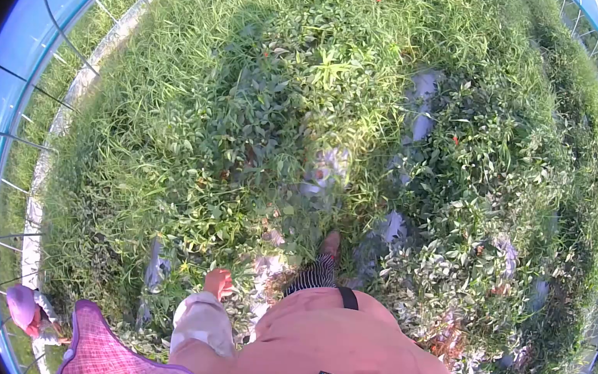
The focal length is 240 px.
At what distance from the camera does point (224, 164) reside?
113.4cm

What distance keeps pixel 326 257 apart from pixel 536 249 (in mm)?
1594

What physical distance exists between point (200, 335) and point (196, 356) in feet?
0.32

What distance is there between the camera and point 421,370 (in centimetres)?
19.0

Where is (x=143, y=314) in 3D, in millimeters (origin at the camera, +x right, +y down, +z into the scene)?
(-847, 649, 923)

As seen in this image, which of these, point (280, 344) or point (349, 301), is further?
point (349, 301)

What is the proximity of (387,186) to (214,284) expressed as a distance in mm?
987

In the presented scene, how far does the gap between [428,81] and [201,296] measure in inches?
69.65

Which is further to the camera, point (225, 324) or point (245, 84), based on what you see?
point (245, 84)

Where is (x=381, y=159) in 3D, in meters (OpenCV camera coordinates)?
(0.464, -0.159, 1.291)

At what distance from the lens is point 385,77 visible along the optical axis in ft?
4.58

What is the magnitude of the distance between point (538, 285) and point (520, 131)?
4.128 feet

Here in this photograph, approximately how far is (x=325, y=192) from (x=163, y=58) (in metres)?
1.37

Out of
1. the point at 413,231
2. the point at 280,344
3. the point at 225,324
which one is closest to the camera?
the point at 280,344

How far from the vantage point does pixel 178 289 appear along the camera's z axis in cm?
87.7

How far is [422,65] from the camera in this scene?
1.42m

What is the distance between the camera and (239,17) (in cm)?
124.7

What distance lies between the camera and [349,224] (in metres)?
1.23

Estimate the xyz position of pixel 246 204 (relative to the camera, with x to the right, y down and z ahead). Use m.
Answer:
(-0.239, 0.077, 1.069)

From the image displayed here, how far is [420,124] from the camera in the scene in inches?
51.42

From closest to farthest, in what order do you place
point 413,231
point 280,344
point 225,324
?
point 280,344 < point 225,324 < point 413,231

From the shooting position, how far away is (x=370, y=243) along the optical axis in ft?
3.88
